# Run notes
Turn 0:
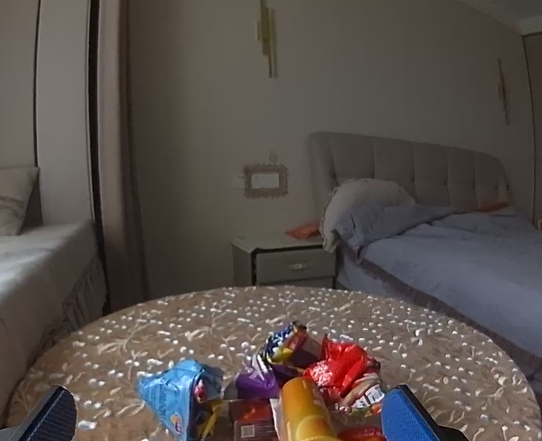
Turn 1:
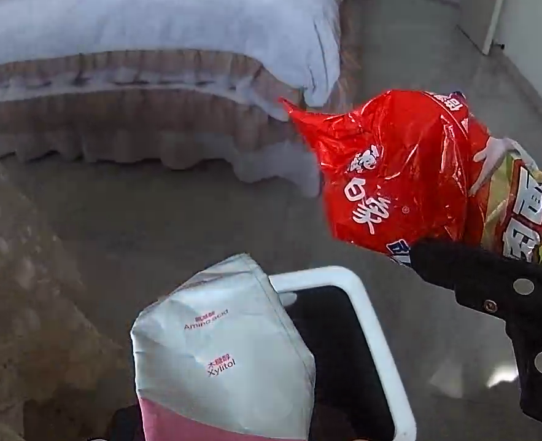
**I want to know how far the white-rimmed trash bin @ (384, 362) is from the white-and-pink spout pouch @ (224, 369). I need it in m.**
0.27 metres.

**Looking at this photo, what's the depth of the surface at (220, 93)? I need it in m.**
0.72 metres.

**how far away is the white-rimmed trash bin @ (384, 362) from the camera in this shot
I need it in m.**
0.32 metres.

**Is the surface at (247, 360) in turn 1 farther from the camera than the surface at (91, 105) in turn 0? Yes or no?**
No.

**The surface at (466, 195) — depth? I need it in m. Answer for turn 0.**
2.62 metres.

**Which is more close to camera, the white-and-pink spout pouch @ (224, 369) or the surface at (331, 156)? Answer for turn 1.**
The white-and-pink spout pouch @ (224, 369).

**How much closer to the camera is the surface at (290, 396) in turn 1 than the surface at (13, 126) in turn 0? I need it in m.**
1.35 metres.

